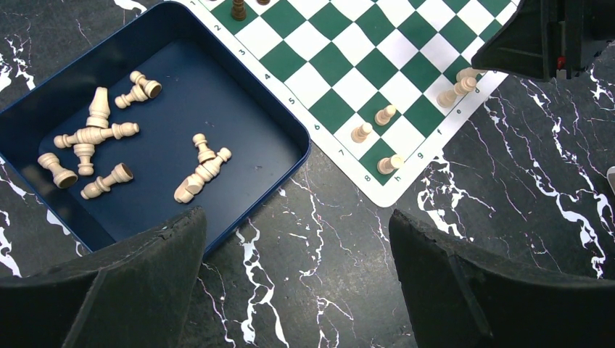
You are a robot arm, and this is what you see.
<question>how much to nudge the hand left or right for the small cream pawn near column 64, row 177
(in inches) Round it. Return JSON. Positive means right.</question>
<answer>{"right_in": -8}</answer>
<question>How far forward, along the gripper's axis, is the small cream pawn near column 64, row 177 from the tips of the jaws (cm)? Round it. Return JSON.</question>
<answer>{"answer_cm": 9}</answer>
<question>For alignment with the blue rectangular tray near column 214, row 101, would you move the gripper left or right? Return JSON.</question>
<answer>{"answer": "left"}</answer>
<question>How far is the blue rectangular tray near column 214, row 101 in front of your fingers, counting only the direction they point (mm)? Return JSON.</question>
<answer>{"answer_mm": 174}</answer>
